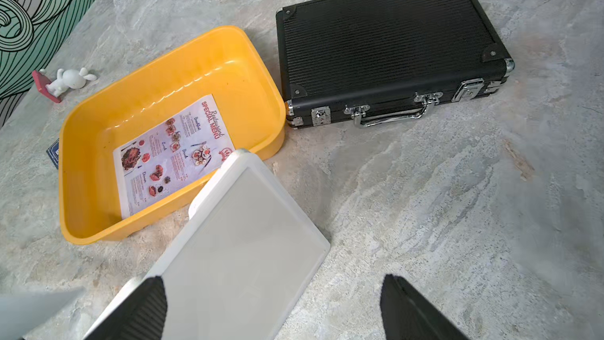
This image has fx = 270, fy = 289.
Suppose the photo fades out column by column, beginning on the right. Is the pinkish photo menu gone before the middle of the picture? no
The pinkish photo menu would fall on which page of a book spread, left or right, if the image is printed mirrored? right
